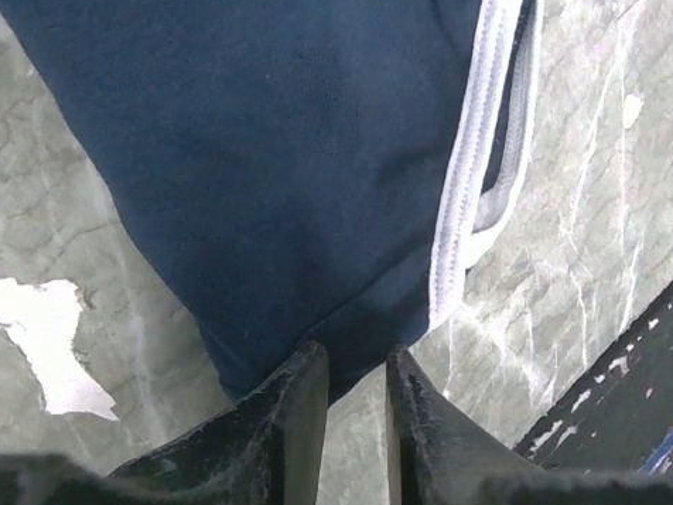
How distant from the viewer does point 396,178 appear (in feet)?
0.505

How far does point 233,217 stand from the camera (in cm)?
13.8

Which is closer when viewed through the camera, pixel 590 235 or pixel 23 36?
pixel 23 36

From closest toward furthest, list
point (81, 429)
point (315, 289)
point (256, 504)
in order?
point (256, 504) < point (81, 429) < point (315, 289)

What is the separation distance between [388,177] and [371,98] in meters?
0.020

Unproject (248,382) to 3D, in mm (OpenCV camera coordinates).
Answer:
(-20, 31, 144)

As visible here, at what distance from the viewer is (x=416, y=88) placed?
0.150 meters

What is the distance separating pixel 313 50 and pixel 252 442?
8.8 centimetres

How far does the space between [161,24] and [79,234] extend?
0.142ft

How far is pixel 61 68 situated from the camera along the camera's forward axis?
114 millimetres

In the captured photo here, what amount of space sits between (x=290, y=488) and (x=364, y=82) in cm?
9.0

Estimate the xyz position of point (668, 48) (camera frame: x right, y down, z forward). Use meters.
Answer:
(0.108, -0.066, 0.194)

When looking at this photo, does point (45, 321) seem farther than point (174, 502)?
Yes

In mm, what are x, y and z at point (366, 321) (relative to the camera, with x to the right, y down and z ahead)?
(8, 18, 158)

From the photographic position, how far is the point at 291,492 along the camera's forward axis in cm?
10.4

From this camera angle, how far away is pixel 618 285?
0.681 ft

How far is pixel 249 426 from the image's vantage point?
0.298ft

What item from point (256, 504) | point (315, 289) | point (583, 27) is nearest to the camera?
point (256, 504)

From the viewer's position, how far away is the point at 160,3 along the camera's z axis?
0.119 meters

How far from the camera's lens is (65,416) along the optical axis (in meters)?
0.129

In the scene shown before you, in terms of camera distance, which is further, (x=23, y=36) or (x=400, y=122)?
(x=400, y=122)

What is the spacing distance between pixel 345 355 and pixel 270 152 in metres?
0.055

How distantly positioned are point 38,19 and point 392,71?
0.242 feet
